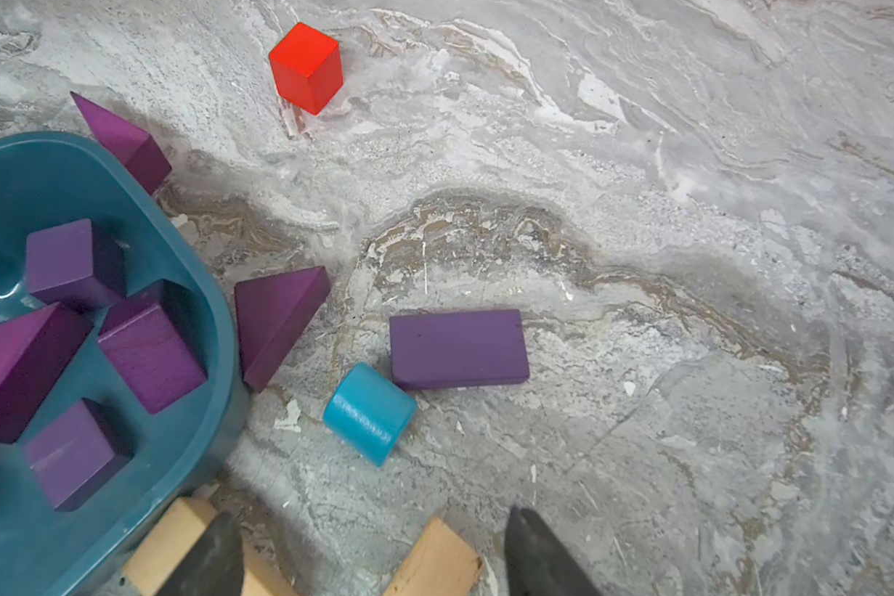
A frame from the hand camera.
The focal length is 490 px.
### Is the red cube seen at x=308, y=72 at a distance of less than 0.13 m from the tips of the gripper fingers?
No

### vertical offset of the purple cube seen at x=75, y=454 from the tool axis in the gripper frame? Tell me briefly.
Move 0.073 m down.

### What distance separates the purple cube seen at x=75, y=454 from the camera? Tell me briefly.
0.207 m or so.

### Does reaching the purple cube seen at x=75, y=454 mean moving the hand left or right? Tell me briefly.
Hmm, left.

